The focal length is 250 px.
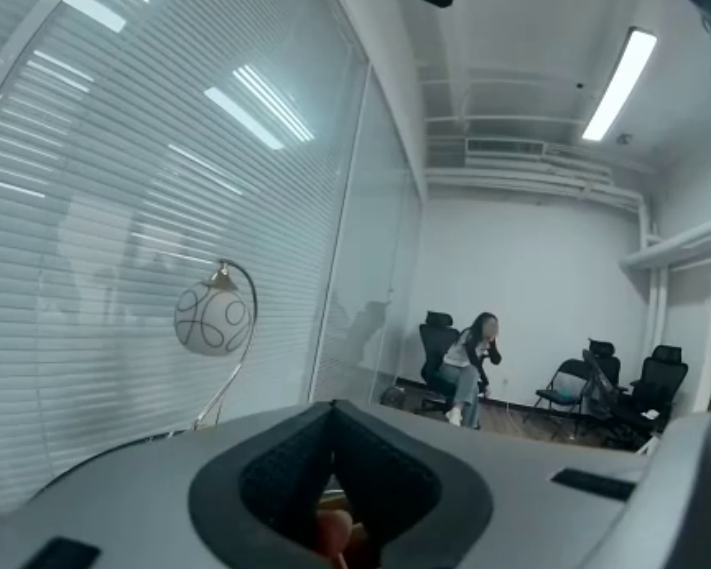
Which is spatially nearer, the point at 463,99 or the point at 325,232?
the point at 325,232

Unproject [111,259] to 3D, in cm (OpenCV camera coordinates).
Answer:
(-43.0, -4.2, 32.0)

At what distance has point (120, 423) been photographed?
343 mm

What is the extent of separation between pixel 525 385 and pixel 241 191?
3581 millimetres

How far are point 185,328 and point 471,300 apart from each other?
3.140m

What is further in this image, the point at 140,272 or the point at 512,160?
the point at 512,160

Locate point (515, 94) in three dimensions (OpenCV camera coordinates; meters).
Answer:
(1.760, -1.996, 2.027)

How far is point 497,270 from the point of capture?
2899mm

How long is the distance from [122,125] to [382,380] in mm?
2538

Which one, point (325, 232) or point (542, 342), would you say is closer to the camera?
point (325, 232)

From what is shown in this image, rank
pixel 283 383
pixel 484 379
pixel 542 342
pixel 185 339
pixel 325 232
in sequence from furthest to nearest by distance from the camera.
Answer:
pixel 542 342, pixel 484 379, pixel 325 232, pixel 283 383, pixel 185 339

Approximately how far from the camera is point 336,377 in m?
1.321

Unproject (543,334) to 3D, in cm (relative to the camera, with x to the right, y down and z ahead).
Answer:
(233.9, 62.9, 270.4)

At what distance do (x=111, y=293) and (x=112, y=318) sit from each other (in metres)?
0.047

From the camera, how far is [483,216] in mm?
2988

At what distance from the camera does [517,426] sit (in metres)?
2.280

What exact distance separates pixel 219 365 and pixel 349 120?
1149mm

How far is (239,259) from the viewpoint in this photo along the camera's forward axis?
611 millimetres

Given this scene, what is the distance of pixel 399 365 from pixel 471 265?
1556 millimetres

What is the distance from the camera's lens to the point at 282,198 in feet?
2.384

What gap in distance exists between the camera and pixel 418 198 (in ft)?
9.172

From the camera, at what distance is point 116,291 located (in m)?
0.335

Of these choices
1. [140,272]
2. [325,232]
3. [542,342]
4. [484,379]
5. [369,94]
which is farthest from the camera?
[542,342]
